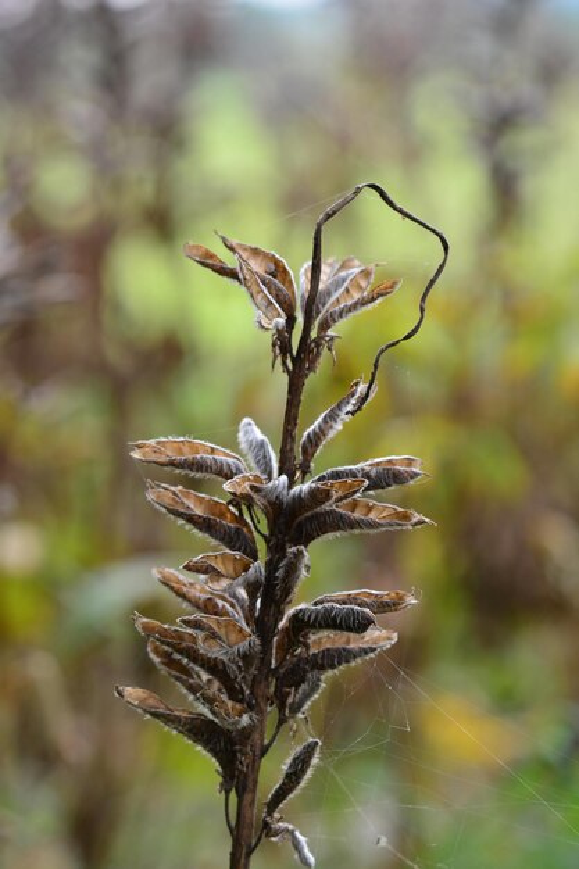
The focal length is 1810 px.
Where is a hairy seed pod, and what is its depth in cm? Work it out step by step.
Pixel: (293, 776)
Endpoints: (267, 816), (317, 740)
Span in the image = sqrt((317 - 267)**2 + (816 - 740)**2) = 91 px
Real span ~ 2.5 cm
Distance = focal length * real span / span in the image = 1810 * 2.5 / 91 = 49.7 cm
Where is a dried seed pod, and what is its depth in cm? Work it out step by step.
Pixel: (354, 519)
Endpoints: (293, 526), (429, 519)
Span in the image = sqrt((429 - 293)**2 + (526 - 519)**2) = 136 px
Real span ~ 3.7 cm
Distance = focal length * real span / span in the image = 1810 * 3.7 / 136 = 49.2 cm
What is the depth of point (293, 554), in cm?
48.2
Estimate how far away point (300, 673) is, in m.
0.490
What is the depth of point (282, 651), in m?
0.495
